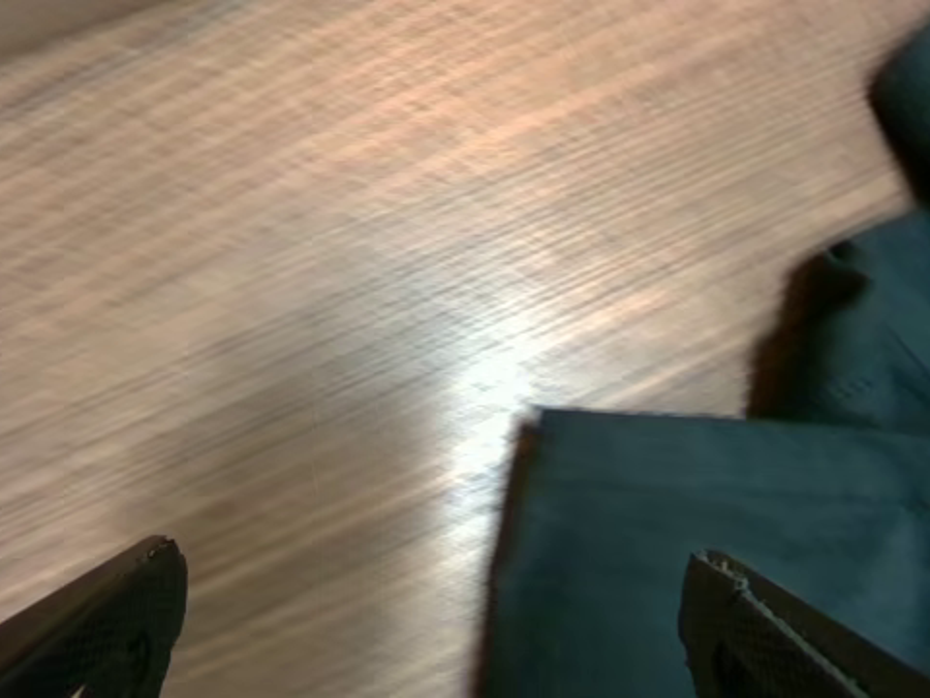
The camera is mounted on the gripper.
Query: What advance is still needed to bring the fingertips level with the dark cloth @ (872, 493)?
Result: 5.5 cm
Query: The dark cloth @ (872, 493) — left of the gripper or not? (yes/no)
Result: No
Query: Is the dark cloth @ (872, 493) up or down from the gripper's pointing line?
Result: Down
